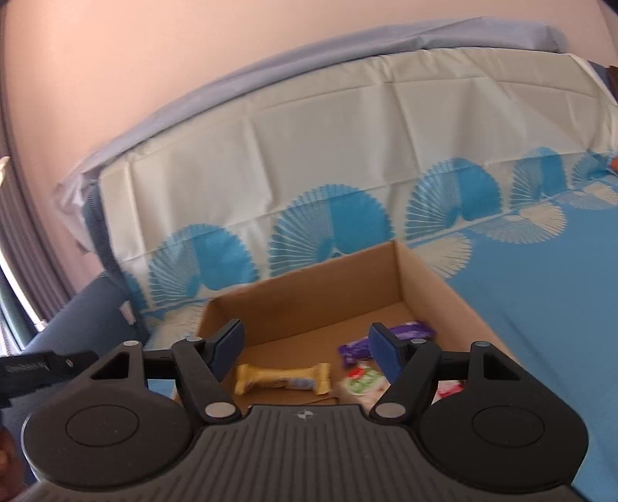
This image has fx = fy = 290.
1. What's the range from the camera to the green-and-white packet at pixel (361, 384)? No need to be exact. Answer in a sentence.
The camera sees the green-and-white packet at pixel (361, 384) at a depth of 26 cm.
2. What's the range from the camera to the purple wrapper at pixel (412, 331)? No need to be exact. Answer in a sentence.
The camera sees the purple wrapper at pixel (412, 331) at a depth of 32 cm.
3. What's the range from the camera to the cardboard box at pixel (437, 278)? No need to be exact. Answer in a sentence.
The camera sees the cardboard box at pixel (437, 278) at a depth of 27 cm.
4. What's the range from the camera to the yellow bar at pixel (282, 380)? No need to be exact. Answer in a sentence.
The camera sees the yellow bar at pixel (282, 380) at a depth of 33 cm.
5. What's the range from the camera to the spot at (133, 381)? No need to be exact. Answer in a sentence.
The camera sees the spot at (133, 381) at a depth of 6 cm.
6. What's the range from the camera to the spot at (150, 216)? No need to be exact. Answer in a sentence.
The camera sees the spot at (150, 216) at a depth of 58 cm.
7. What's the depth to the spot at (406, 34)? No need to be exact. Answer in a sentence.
Relative to the camera, the spot at (406, 34) sits at a depth of 54 cm.
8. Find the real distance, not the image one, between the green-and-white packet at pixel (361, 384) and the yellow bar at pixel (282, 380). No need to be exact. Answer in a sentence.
The actual distance between the green-and-white packet at pixel (361, 384) and the yellow bar at pixel (282, 380) is close to 11 cm.
